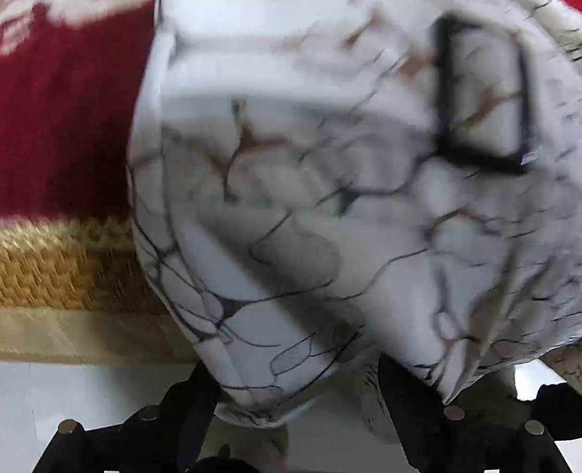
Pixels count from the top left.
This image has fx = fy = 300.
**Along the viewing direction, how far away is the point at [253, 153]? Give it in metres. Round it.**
0.06

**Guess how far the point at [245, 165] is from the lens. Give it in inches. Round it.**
2

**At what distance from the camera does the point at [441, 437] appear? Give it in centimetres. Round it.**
7

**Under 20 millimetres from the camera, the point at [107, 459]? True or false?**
False

